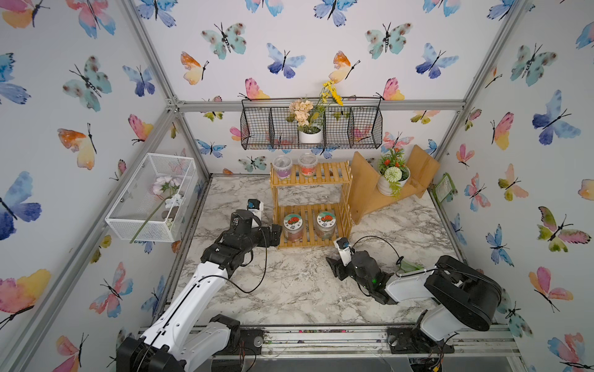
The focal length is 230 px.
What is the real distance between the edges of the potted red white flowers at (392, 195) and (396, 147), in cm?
20.1
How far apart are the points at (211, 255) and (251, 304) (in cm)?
37.5
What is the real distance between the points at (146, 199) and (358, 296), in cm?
79.6
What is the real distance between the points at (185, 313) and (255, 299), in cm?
42.8
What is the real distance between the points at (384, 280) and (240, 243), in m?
0.433
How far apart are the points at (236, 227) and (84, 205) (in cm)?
41.3
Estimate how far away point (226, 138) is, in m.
1.105
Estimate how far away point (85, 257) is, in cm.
53.3
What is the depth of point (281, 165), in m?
0.795
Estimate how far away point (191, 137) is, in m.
1.066
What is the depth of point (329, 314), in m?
0.809
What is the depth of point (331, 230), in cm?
92.9
